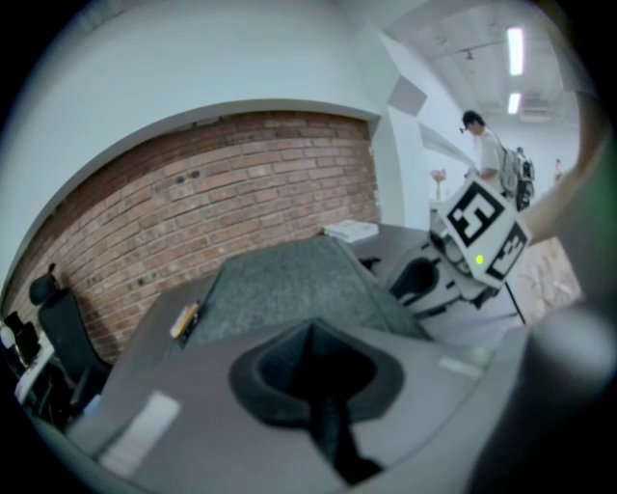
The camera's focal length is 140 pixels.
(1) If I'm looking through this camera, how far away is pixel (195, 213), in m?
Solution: 0.518 m
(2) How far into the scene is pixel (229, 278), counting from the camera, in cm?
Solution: 16.2 cm
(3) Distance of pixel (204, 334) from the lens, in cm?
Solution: 10.8 cm
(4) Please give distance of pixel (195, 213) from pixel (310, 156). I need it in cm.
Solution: 61.7 cm
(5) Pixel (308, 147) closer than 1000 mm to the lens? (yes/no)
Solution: yes
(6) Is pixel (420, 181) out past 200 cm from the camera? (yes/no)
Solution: no
